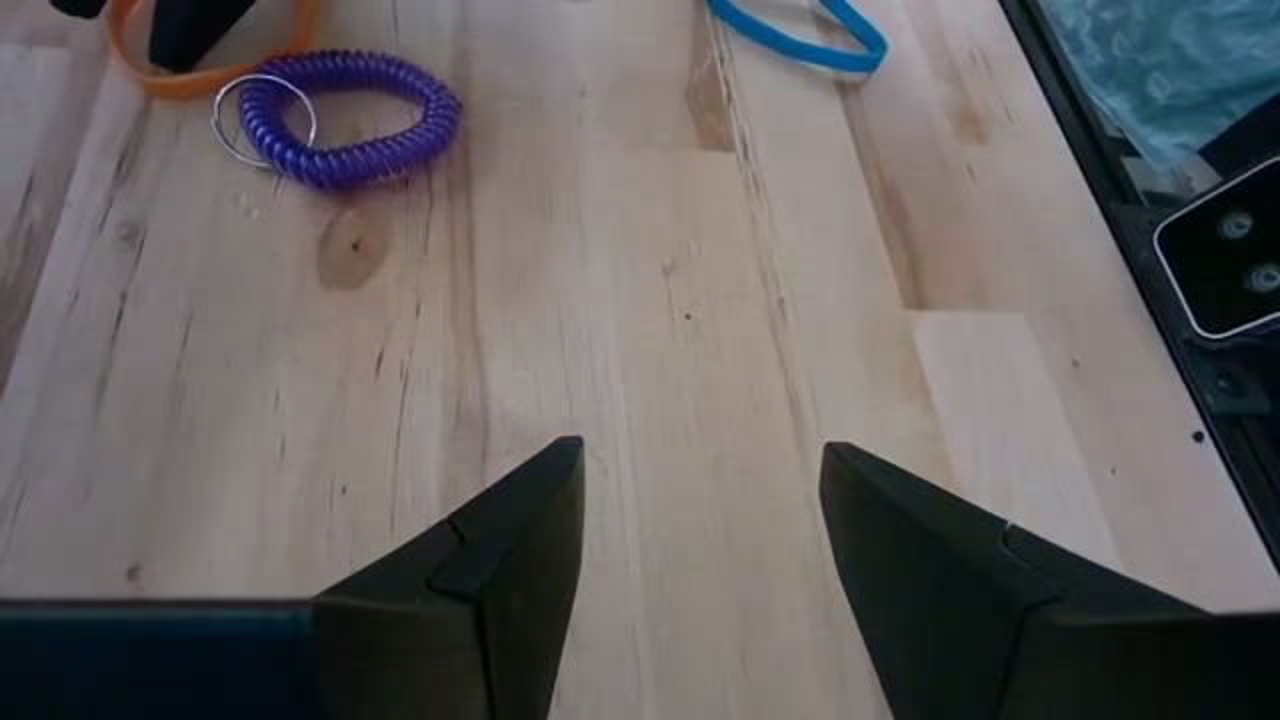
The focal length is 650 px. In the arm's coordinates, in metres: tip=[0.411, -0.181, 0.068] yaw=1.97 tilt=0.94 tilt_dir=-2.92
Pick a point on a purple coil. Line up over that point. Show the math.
Purple coil: pixel (331, 71)
Spot straight below the gripper: (641, 554)
Gap right in the image ≈ -0.094 m
Gap up in the image ≈ 0.121 m
Image right, in the arm's axes = (cos(yaw), sin(yaw)) = (cos(1.97), sin(1.97)) = (-0.389, 0.921)
Image up, in the arm's axes = (-sin(yaw), cos(yaw)) = (-0.921, -0.389)
Move = gap right * image right + gap up * image up = -0.094 * (-0.389, 0.921) + 0.121 * (-0.921, -0.389) = (-0.075, -0.134) m
New position = tip + move = (0.411, -0.181) + (-0.075, -0.134) = (0.336, -0.315) m
Distance to move = sqrt((-0.075)^2 + (-0.134)^2) = 0.154 m
Lined up to begin with (within 0.02 m)? 0.154 >= 0.02, so no
